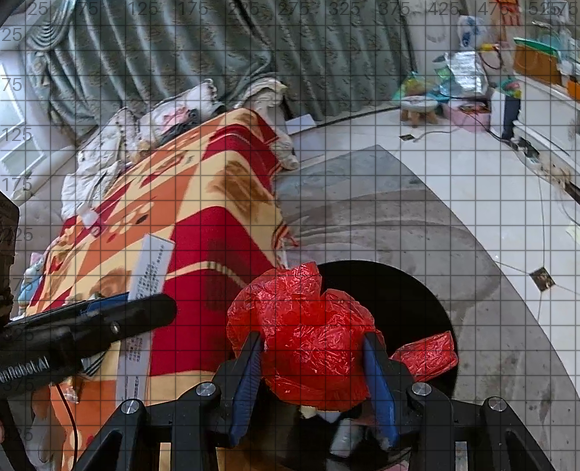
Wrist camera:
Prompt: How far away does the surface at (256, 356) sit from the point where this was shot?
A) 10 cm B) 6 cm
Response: A) 10 cm

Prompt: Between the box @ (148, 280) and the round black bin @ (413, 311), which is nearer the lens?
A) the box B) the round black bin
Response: A) the box

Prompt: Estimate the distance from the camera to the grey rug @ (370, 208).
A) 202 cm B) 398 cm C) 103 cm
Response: C) 103 cm

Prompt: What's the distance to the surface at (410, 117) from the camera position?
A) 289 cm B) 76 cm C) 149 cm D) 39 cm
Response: C) 149 cm

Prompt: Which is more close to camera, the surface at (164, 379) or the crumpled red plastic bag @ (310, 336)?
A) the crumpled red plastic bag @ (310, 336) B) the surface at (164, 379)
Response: A) the crumpled red plastic bag @ (310, 336)

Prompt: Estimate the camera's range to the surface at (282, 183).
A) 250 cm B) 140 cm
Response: B) 140 cm

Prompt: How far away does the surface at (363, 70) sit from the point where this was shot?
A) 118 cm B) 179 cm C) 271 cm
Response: B) 179 cm

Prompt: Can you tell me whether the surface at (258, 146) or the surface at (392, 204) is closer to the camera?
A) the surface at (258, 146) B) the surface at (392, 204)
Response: A) the surface at (258, 146)

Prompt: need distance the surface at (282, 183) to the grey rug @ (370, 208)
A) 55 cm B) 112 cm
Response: A) 55 cm

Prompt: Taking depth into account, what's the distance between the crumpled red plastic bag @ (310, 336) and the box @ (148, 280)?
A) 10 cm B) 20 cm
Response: A) 10 cm

